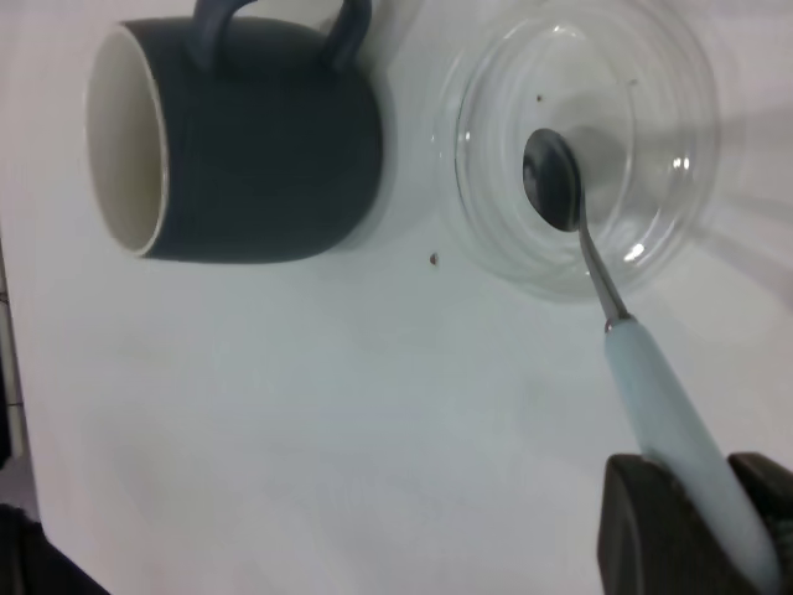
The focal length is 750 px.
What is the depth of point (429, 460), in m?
0.294
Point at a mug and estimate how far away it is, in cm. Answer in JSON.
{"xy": [236, 129], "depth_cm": 24.4}
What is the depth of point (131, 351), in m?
0.530
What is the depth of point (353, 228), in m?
0.302
